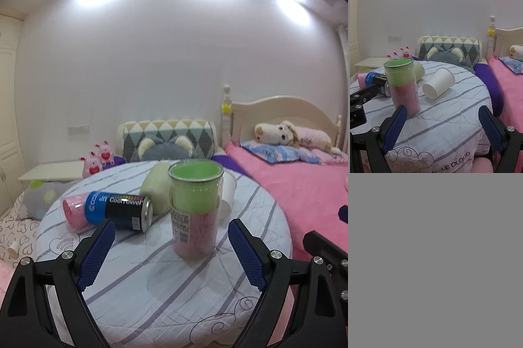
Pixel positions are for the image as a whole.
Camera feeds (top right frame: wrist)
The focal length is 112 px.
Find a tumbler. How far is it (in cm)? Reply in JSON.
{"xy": [403, 89], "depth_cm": 22.4}
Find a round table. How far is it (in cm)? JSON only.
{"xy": [448, 116], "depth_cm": 25.5}
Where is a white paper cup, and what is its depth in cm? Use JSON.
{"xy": [439, 83], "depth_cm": 30.9}
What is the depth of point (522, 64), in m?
0.89
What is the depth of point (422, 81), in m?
0.41
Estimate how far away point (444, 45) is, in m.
1.17
